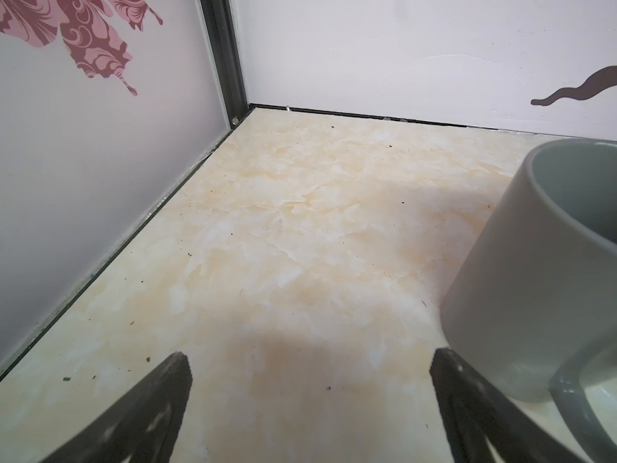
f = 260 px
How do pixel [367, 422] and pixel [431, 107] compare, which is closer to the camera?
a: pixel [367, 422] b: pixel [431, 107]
a
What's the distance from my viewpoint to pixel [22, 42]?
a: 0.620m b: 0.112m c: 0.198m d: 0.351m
c
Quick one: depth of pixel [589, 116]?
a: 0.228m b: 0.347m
b
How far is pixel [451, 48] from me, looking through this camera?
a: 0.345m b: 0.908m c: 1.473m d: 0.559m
a
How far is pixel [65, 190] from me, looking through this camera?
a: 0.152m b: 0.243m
b
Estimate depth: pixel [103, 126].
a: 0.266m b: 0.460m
a
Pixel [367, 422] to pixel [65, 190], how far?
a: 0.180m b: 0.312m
b
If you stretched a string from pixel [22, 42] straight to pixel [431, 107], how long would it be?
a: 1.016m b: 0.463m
b
